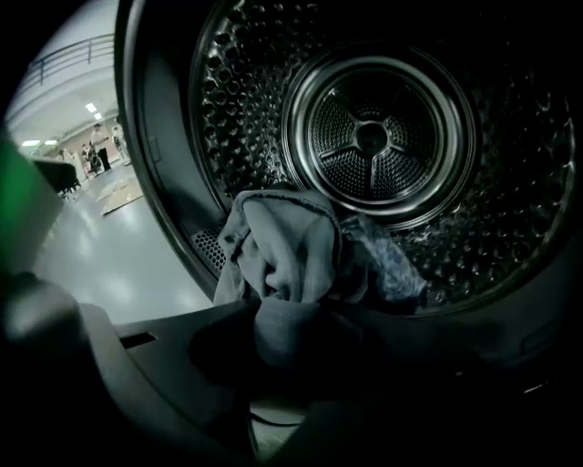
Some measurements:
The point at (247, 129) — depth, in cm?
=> 30.6 centimetres
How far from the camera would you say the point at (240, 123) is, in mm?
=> 279 millimetres
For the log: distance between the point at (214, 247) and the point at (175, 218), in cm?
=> 6.7 centimetres
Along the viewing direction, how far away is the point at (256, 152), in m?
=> 0.359 metres
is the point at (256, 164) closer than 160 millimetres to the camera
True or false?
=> false
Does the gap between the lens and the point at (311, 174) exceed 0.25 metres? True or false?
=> true
